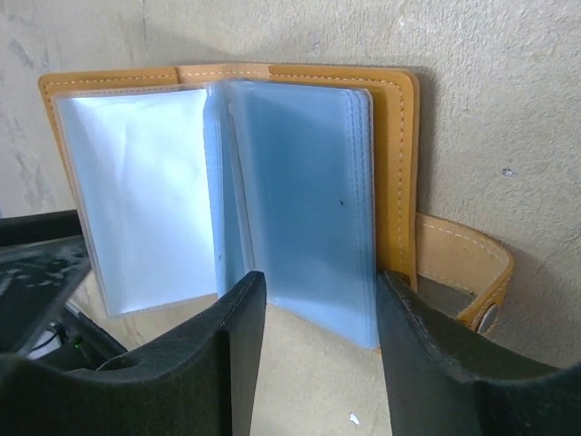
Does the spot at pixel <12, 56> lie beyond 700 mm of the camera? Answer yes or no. no
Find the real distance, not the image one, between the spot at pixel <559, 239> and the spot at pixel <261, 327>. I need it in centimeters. approximately 9 cm
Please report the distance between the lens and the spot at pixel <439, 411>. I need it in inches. approximately 3 in
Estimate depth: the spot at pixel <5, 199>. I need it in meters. approximately 0.55 m
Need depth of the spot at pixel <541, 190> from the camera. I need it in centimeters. approximately 10 cm
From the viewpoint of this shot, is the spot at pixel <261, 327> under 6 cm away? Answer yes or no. no
